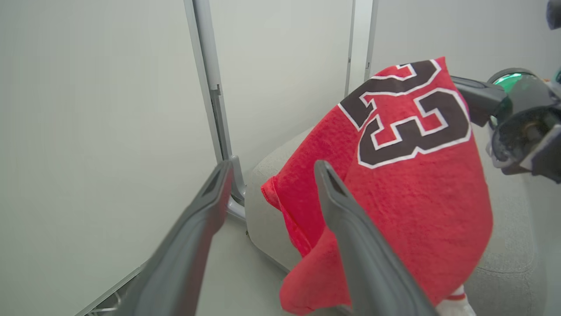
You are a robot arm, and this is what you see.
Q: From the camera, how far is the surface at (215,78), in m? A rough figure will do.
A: Roughly 0.67 m.
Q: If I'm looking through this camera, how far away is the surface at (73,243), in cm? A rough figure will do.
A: It's about 46 cm away.
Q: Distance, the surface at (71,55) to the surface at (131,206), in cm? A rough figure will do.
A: About 37 cm, straight-line.
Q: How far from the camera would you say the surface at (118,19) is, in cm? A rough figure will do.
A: About 44 cm from the camera.
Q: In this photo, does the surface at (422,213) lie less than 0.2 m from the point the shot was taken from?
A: Yes.
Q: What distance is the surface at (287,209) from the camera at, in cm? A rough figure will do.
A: Somewhere near 23 cm.
